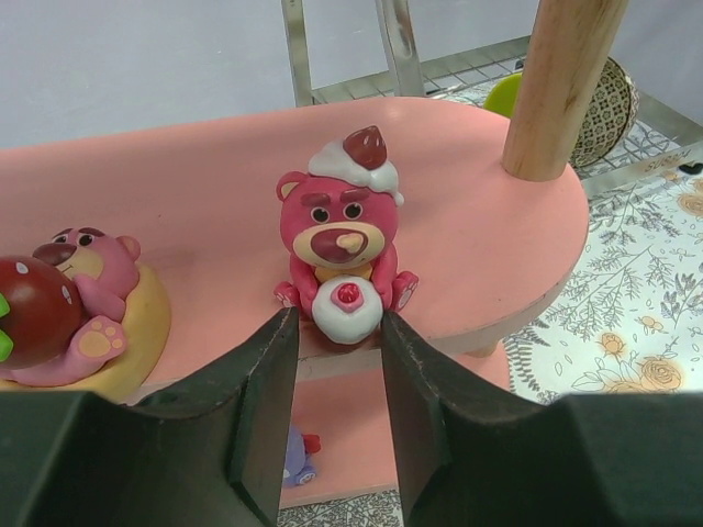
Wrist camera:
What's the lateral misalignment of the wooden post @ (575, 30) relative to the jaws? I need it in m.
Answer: right by 0.086 m
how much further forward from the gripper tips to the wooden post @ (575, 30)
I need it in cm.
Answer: about 8.5 cm
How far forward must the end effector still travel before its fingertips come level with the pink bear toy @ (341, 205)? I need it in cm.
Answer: about 1.0 cm
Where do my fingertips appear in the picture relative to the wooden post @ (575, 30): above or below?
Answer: below
